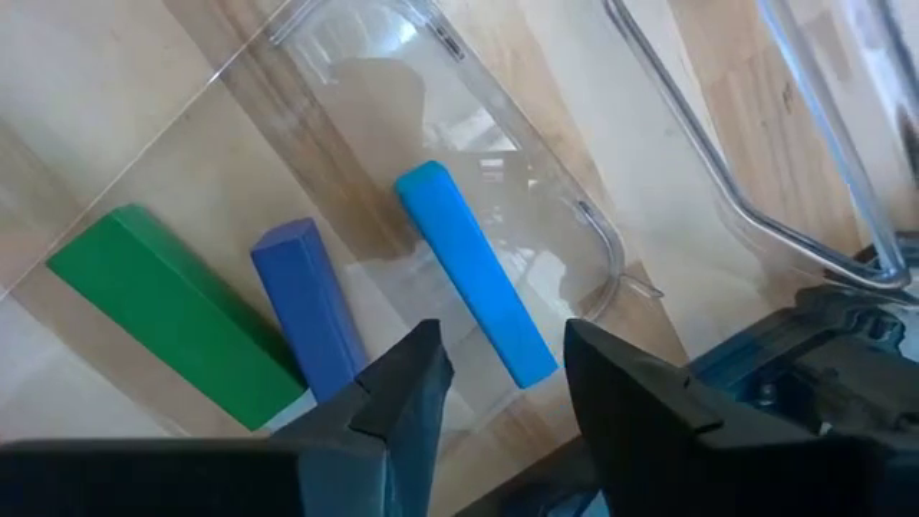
- In a horizontally mirrored copy of this shot, the blue block near (435, 206) sits on which side of the green block near (129, 266), right or left?
- left
- If the arm was aimed at the blue block near (435, 206) but stopped at the green block near (129, 266), on which side of its target did it miss, left or right?
- left
